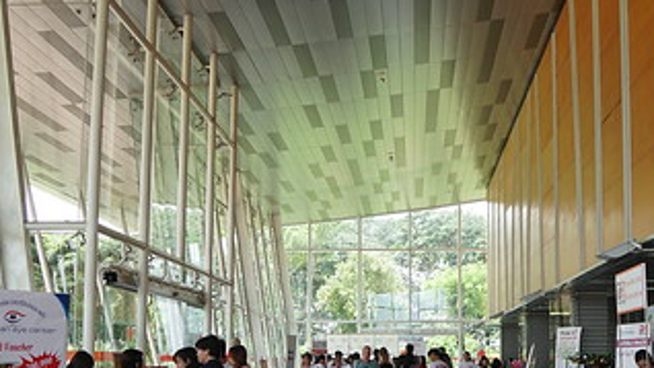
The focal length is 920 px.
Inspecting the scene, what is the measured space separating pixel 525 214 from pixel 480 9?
6235 millimetres

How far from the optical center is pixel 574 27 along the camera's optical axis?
42.4ft

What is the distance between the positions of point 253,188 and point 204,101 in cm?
999

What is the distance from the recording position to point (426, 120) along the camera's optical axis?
20.3 meters

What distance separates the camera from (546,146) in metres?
15.9

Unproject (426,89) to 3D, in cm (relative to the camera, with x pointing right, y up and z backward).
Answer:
(194, 183, -1778)

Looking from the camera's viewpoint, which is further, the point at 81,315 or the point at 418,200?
the point at 418,200

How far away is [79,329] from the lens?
9791 millimetres

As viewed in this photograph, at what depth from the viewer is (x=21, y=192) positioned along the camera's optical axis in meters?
8.63

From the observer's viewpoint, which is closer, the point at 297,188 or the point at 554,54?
the point at 554,54

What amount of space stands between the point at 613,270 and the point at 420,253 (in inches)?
770

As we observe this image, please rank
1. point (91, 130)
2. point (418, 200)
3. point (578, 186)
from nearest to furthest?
point (91, 130) < point (578, 186) < point (418, 200)

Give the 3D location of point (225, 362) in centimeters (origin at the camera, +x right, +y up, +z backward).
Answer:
(-93, -165, -850)

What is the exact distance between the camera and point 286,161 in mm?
22788

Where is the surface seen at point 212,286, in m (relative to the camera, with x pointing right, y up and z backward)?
(-1.87, -1.71, -15.37)

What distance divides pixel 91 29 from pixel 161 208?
331cm

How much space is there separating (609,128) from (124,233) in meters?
5.85

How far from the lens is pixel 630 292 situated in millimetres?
8238

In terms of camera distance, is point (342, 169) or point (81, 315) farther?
point (342, 169)

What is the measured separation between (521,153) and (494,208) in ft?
22.0

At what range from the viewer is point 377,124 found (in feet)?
65.6

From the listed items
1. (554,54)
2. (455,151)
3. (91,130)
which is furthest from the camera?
(455,151)

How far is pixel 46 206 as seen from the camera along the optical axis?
980 centimetres
